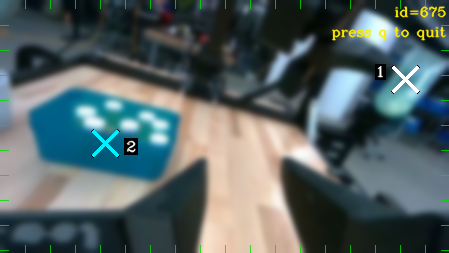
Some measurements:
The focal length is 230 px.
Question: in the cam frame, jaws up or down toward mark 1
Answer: Up

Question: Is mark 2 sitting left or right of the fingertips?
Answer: Left

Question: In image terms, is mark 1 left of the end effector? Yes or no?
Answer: No

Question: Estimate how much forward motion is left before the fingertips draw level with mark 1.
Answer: 3.8 in

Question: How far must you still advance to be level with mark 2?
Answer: 7.0 in

